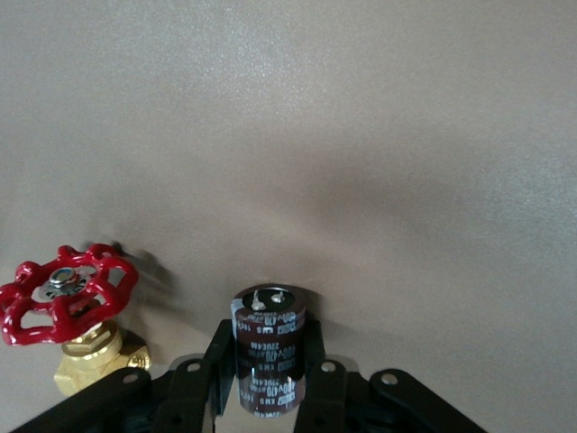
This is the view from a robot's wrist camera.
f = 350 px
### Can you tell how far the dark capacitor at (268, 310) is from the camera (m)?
approx. 0.136 m

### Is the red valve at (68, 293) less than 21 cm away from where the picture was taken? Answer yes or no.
yes

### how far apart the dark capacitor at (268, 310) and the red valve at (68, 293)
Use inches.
approx. 3.0 in

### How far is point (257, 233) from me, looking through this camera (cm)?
approx. 15.1 cm

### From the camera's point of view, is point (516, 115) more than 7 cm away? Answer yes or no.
yes

